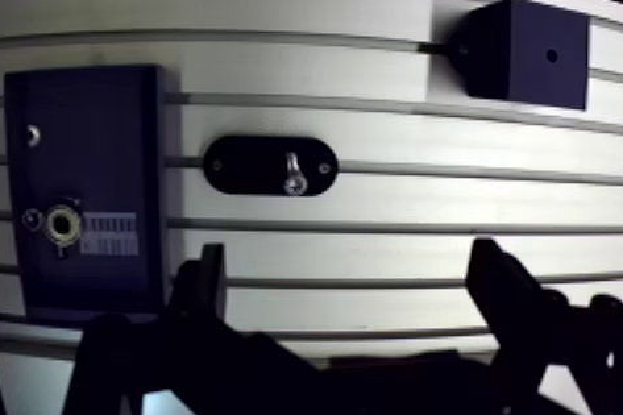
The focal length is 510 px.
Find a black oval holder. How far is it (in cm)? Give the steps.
Position in the image: (240, 165)
Edges: (202, 163), (339, 167)
Apparent size = √((339 − 202)² + (167 − 163)²) = 137 px
Real size ≈ 10.6 cm
Distance from the camera = focal length × real size ÷ apparent size = 510 × 10.6 ÷ 137 = 39.5 cm
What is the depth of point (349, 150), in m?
0.399
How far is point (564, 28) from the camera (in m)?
0.309
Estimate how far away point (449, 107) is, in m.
0.397
